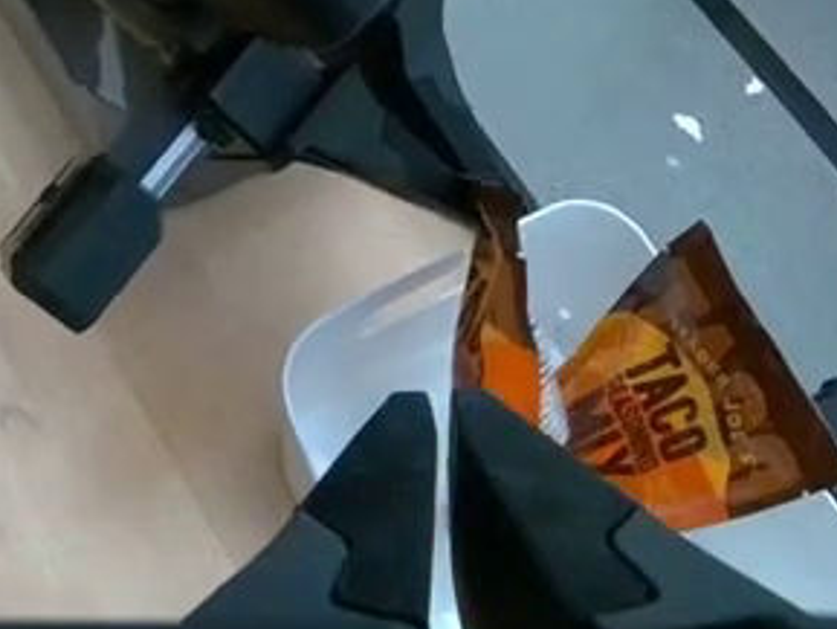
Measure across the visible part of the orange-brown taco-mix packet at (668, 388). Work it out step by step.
Physical size ≈ 7.4 cm
Edges: (616, 303), (743, 511)
Size in pixels = √((743 − 616)² + (511 − 303)²) = 244 px
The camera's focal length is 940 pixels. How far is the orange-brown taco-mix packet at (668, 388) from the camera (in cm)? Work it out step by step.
Depth = focal length × physical size / size in pixels = 940 × 7.4 / 244 = 28.5 cm
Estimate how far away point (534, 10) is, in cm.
159.6
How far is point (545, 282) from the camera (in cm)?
35.0
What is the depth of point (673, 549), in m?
0.068
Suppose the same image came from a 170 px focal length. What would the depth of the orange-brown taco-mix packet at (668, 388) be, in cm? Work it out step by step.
Depth = focal length × physical size / size in pixels = 170 × 7.4 / 244 = 5.2 cm
